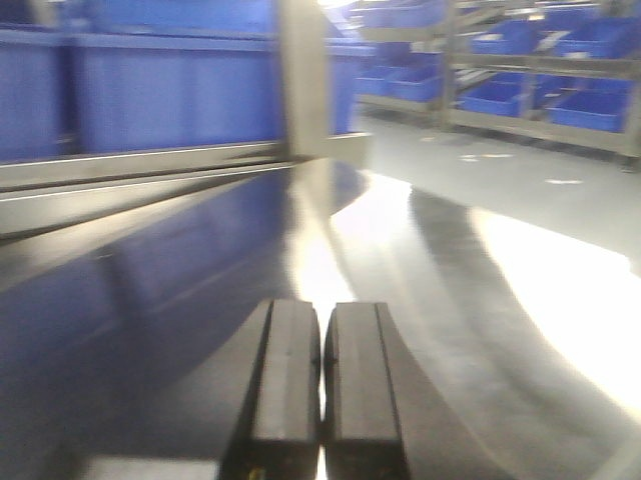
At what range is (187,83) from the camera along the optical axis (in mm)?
675

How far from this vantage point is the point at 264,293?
39.7cm

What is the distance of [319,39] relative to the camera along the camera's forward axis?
2.298 feet

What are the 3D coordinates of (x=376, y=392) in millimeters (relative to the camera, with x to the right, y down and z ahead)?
(11, 29, 82)

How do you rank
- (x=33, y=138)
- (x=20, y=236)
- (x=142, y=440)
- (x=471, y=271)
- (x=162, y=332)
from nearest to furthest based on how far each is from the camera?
(x=142, y=440) < (x=162, y=332) < (x=471, y=271) < (x=20, y=236) < (x=33, y=138)

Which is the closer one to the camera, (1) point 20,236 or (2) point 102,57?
(1) point 20,236

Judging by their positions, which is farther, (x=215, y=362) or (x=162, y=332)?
(x=162, y=332)

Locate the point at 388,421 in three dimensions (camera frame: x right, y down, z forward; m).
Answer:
(0.012, 0.031, 0.075)

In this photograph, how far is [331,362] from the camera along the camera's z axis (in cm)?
9.2

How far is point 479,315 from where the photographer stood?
0.367 meters

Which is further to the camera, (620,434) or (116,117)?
(116,117)

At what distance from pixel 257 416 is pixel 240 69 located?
0.687 m

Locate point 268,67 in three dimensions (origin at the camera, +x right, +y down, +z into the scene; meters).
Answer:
(-0.062, -0.223, 0.732)

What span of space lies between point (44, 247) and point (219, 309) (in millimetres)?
242

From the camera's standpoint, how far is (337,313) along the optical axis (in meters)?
0.110

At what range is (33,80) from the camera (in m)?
0.586

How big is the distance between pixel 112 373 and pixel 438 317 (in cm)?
22.7

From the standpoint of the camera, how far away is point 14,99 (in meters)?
0.576

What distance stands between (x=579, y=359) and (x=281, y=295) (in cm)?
21.0

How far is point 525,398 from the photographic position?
0.943 feet

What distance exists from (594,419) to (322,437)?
0.825 ft

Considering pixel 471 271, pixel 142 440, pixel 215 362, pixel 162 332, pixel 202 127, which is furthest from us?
pixel 202 127

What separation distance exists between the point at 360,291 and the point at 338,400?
0.324 m
